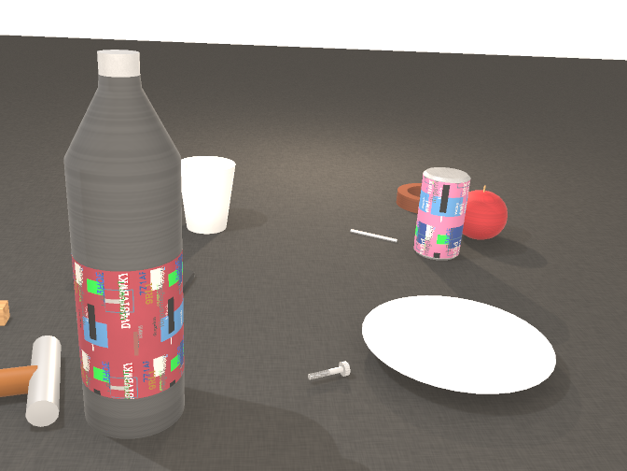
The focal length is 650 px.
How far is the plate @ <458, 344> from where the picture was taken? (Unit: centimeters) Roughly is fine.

About 72 cm

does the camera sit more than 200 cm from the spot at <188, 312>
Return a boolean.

False

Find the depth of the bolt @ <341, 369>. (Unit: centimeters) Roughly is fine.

About 65 cm

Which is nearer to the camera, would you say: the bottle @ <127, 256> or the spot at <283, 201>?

The bottle @ <127, 256>

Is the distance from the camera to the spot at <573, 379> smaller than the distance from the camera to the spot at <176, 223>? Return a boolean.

False

